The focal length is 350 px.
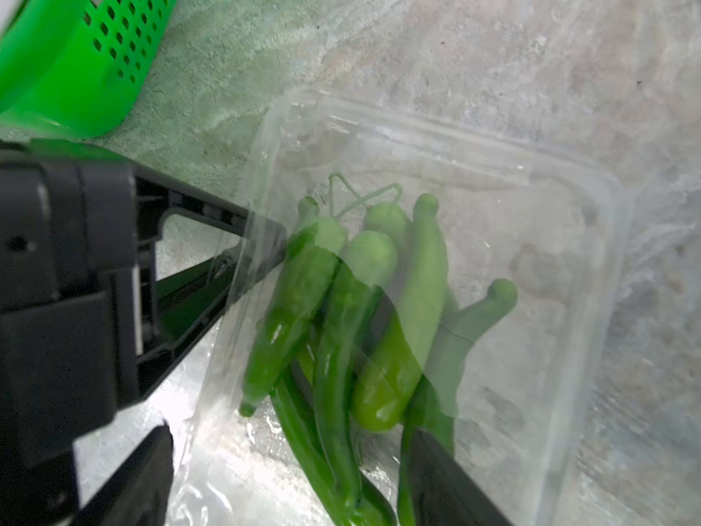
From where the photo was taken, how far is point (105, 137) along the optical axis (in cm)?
18.3

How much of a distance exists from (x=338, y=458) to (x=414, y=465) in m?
0.049

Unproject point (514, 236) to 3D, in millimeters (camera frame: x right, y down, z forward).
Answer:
(84, -13, 198)

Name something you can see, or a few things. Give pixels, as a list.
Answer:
- clear plastic clamshell container [572, 216]

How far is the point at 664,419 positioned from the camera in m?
0.198

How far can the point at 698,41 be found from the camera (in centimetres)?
21.2

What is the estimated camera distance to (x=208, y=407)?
180 mm

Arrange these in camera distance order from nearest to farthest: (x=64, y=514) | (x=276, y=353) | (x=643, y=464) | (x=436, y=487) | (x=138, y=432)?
(x=64, y=514)
(x=436, y=487)
(x=276, y=353)
(x=138, y=432)
(x=643, y=464)

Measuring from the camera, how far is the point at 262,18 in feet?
0.638

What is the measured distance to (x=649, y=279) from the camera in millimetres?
201

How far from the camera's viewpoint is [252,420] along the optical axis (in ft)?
0.594

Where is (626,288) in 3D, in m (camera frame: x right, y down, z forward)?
(0.136, 0.011, 0.200)

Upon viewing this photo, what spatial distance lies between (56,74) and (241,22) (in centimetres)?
11.1

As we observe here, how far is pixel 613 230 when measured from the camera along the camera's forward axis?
0.202 metres

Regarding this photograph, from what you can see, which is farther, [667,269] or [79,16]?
[667,269]

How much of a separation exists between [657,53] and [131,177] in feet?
0.879

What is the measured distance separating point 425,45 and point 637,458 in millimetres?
224

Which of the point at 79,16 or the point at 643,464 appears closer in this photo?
the point at 79,16
